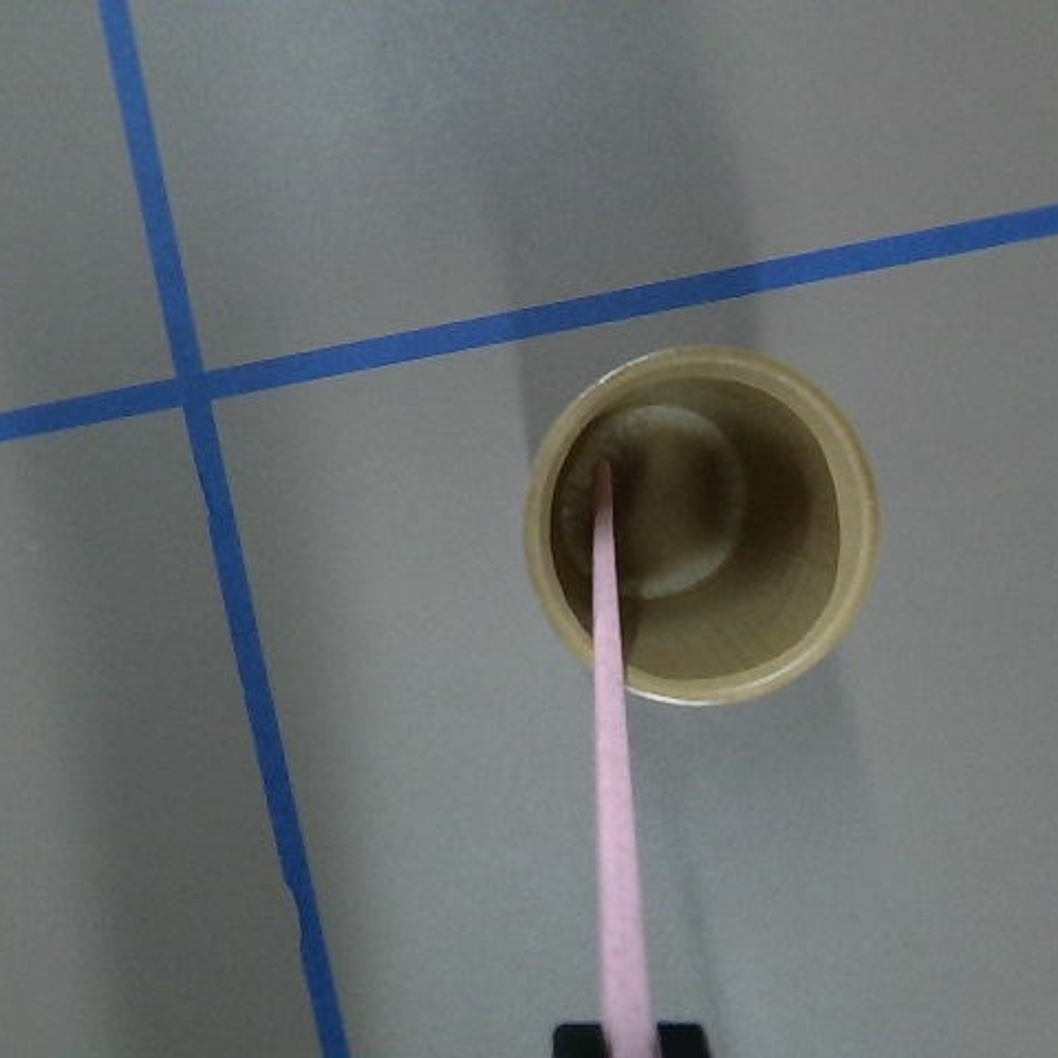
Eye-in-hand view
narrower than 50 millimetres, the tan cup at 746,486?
no
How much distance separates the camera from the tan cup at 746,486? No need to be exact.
Depth: 0.34 metres.
